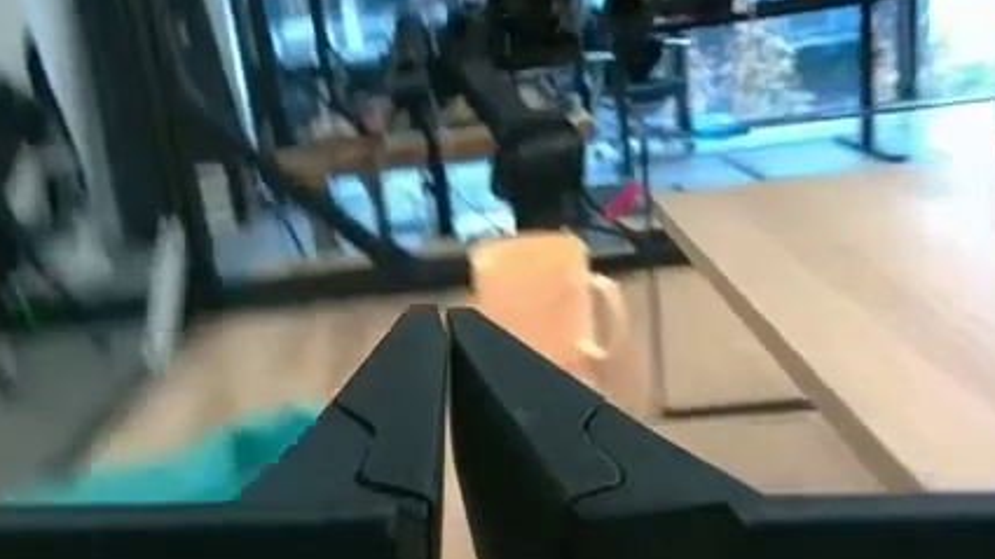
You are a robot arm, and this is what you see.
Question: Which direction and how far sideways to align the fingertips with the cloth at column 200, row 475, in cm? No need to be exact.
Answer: left 12 centimeters

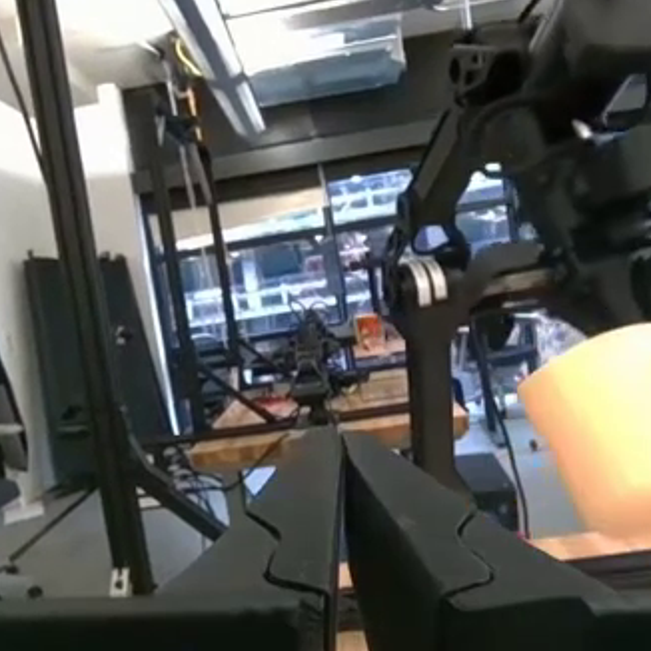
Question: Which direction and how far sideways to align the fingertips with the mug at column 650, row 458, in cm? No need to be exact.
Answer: right 17 centimeters

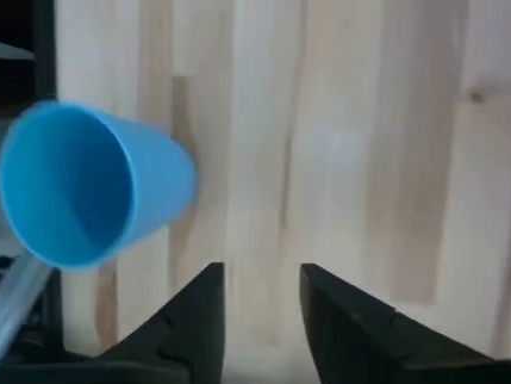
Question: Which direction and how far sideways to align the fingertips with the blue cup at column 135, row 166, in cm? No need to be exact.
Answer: left 6 centimeters

